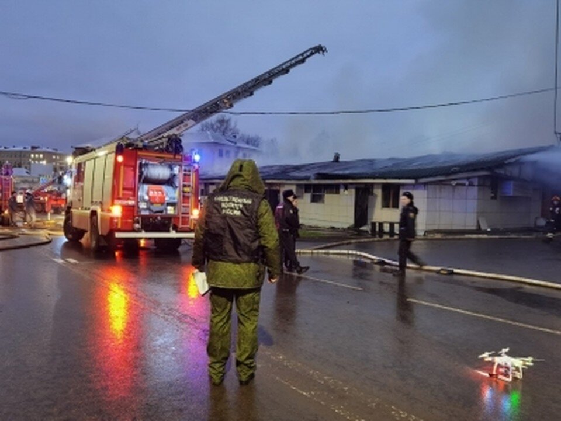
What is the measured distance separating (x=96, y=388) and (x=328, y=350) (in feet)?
7.67

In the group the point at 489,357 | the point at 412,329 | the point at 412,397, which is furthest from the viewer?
the point at 412,329

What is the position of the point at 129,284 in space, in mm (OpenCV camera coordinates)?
(-2678, 1306, 8828)

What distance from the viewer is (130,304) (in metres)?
7.18

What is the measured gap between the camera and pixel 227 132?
73125 millimetres

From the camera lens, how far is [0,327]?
230 inches

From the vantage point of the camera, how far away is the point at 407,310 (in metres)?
7.32

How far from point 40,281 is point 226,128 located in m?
67.5

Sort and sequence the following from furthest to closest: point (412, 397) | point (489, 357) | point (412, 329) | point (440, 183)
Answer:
point (440, 183)
point (412, 329)
point (489, 357)
point (412, 397)

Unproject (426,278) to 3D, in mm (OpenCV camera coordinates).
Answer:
(3112, 1441, 10586)

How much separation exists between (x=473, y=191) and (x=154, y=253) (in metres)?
15.6

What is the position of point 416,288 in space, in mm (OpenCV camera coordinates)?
(2546, 1450, 9289)

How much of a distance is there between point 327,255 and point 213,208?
10.4 metres

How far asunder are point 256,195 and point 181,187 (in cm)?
991

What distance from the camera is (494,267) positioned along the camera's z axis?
12367 mm

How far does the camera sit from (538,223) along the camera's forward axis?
26438mm

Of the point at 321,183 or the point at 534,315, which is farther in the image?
the point at 321,183

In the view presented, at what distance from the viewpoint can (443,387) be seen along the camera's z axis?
4332 mm

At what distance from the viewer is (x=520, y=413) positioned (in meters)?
3.84

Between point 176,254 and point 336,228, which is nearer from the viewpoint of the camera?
point 176,254

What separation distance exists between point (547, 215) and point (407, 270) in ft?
64.2

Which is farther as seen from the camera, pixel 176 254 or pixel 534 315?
pixel 176 254

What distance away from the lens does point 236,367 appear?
4301mm
